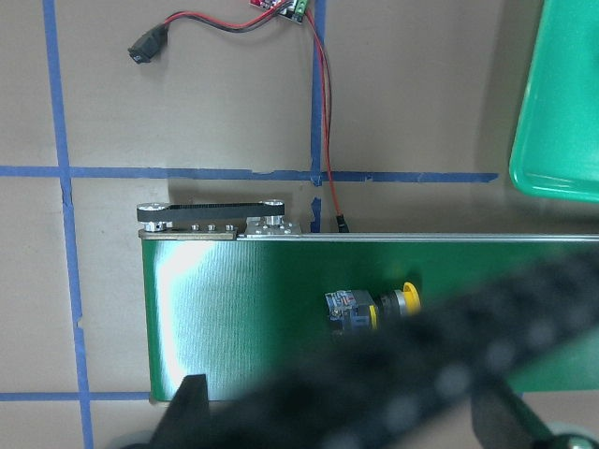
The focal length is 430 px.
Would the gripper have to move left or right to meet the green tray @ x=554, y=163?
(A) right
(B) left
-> (A) right
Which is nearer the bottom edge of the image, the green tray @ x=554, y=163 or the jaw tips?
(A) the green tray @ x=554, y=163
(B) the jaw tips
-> (B) the jaw tips
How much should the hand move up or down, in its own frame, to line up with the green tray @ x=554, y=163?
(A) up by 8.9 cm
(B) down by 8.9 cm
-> (A) up by 8.9 cm
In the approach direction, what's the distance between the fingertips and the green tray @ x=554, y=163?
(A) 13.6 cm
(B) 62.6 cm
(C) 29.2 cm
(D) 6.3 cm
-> (C) 29.2 cm
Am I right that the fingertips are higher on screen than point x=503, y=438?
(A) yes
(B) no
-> (A) yes
